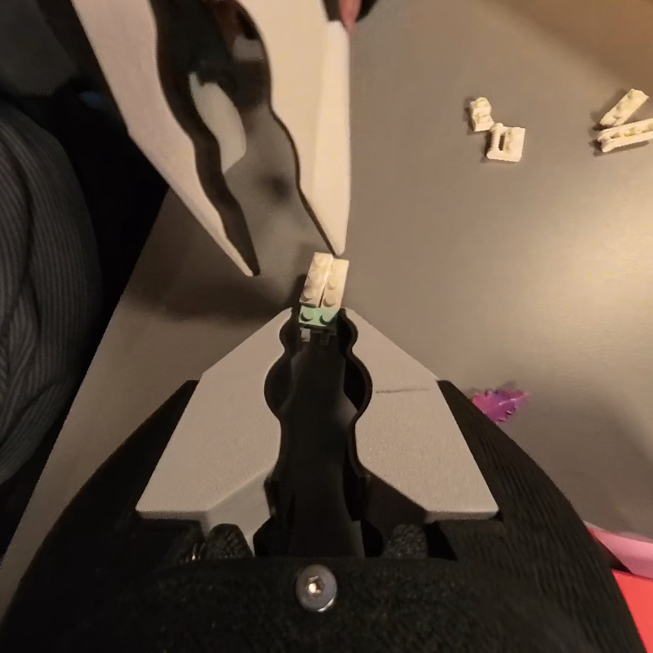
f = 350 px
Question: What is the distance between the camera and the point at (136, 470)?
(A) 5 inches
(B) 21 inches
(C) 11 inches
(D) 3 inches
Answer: D

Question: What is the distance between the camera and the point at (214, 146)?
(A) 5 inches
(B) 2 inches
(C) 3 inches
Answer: A

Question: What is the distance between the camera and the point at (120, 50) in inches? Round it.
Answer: 4 inches

